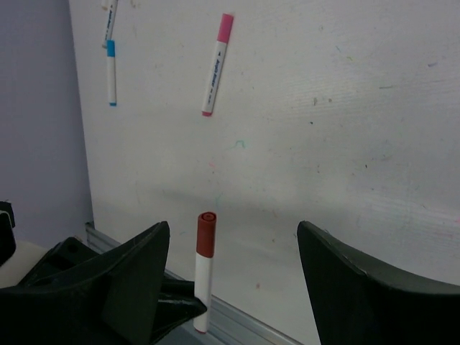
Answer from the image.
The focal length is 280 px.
the red cap at x=208, y=218 horizontal side vs hand: Left
the pink cap at x=227, y=18 depth (from camera): 323 mm
the red cap at x=208, y=218 forward separation from the gripper tips along the gripper's pointing direction: 12 mm
